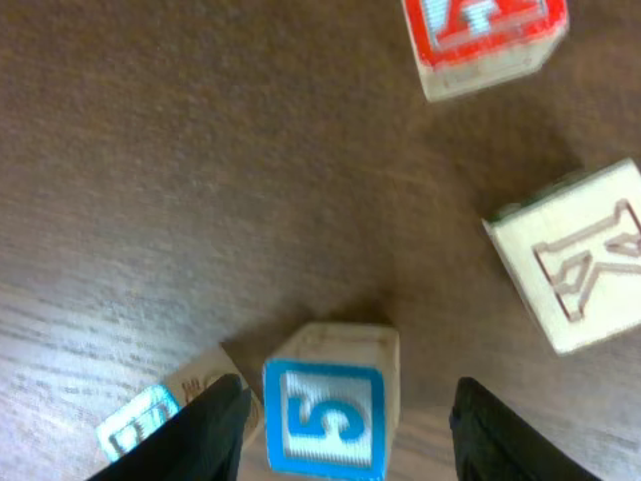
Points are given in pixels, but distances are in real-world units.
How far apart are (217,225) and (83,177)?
0.175ft

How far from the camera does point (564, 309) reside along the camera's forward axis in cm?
8.6

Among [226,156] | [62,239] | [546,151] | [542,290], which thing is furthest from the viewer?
[62,239]

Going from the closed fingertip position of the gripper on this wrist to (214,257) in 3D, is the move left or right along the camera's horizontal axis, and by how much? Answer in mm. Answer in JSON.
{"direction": "left", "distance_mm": 40}

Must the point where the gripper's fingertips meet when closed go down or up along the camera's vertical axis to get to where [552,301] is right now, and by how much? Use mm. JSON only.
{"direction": "up", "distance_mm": 22}

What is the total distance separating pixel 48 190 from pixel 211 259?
0.07 metres

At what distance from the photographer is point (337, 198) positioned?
13.0 centimetres

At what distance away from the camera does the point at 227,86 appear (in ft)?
0.45

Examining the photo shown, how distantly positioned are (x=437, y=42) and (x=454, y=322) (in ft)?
0.25

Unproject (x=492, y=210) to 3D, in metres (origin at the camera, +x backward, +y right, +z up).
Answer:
(-0.117, 0.048, 0.008)

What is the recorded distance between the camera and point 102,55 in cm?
14.8

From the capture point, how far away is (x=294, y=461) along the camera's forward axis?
10.6cm

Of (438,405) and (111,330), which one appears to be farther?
(111,330)

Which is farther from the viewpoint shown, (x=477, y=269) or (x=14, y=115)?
(x=14, y=115)

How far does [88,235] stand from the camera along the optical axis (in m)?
0.16

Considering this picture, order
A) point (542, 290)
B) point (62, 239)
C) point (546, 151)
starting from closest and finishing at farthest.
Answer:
point (542, 290) → point (546, 151) → point (62, 239)

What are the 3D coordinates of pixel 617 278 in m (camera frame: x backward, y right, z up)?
(-0.083, 0.059, -0.008)

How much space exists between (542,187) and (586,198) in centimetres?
3.2

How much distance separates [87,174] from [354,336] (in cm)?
10.8

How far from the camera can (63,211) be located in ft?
0.52

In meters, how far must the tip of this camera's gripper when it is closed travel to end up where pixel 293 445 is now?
0.02

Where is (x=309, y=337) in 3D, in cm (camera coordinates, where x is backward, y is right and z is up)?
(-12.2, -0.3, -2.7)

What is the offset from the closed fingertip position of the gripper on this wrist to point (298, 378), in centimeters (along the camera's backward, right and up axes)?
(-0.9, -1.1, 0.2)

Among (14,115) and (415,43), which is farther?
(14,115)

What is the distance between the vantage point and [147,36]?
0.14m

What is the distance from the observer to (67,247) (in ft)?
0.52

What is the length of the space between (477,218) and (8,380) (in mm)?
184
